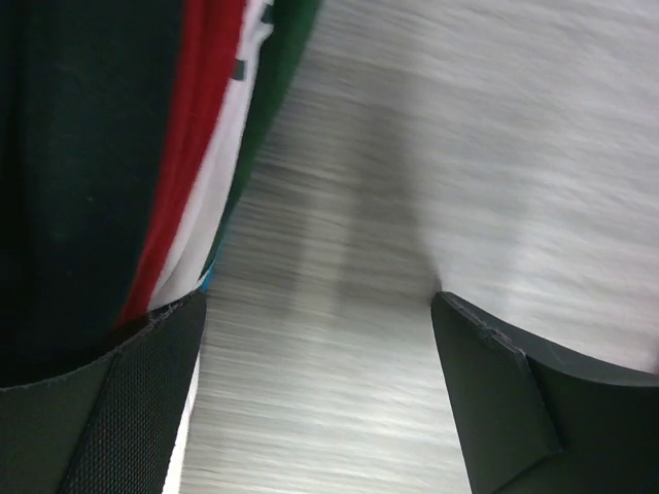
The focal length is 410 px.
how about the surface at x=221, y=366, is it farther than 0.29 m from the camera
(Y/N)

N

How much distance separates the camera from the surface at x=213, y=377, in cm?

That's 16.4 cm.

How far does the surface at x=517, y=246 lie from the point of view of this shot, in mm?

The surface at x=517, y=246 sits about 146 mm away.

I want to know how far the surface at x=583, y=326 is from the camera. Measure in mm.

About 156 mm from the camera.

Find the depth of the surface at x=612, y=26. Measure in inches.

Roughly 4.9 in.

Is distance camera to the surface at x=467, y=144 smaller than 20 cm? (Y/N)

Y

